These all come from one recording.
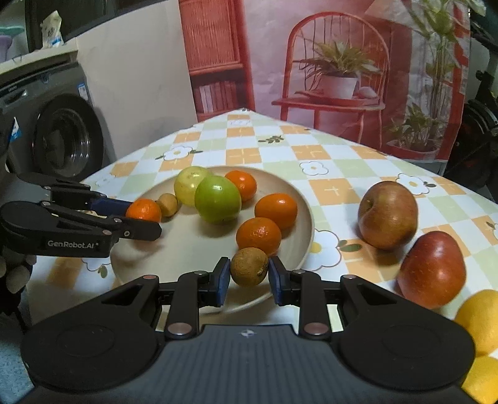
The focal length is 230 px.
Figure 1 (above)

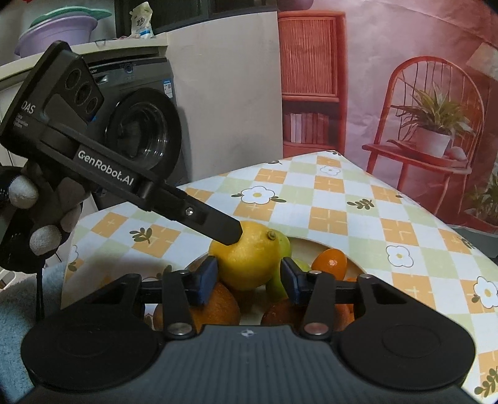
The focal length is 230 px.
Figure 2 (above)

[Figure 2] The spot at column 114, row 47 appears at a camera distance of sixty-eight centimetres.
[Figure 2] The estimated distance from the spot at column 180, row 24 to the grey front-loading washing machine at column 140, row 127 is sixty-four centimetres.
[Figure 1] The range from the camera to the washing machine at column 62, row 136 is eighty-seven centimetres.
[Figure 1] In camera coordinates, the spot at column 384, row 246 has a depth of eighteen centimetres.
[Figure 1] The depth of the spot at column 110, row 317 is five centimetres.
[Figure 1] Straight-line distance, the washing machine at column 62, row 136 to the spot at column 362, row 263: one hundred thirty-two centimetres.
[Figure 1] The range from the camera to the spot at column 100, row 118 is one hundred five centimetres.
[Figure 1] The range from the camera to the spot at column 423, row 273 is twelve centimetres.
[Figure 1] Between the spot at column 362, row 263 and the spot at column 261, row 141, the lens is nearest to the spot at column 362, row 263.
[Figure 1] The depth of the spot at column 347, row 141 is forty centimetres.
